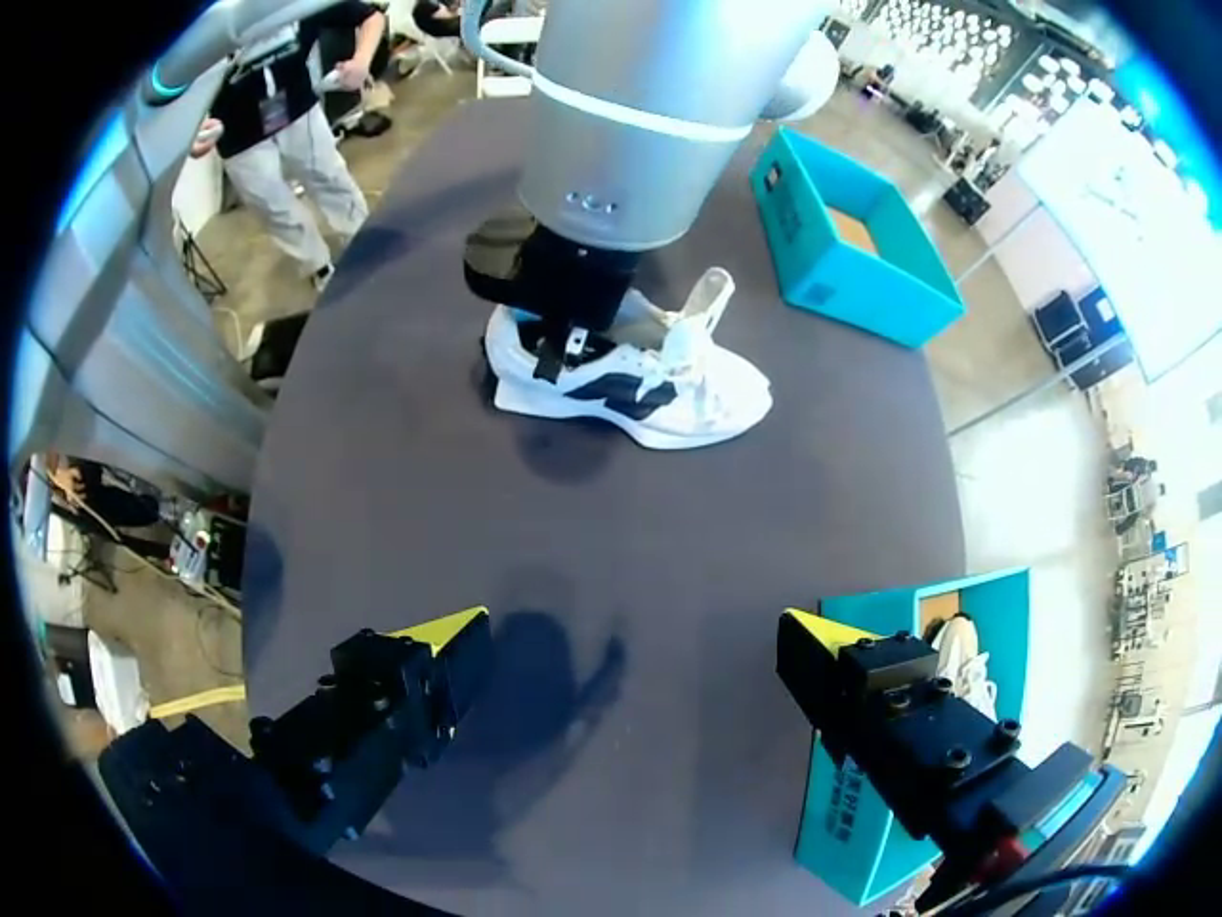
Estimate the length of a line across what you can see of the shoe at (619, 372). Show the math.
Actual span ~ 23.5 cm
Edge pixels: (494, 395), (729, 353)
Span in pixels = sqrt((729 - 494)**2 + (395 - 353)**2) = 239 px
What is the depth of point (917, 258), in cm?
54.4
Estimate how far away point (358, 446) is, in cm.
33.9
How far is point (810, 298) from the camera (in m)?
0.507
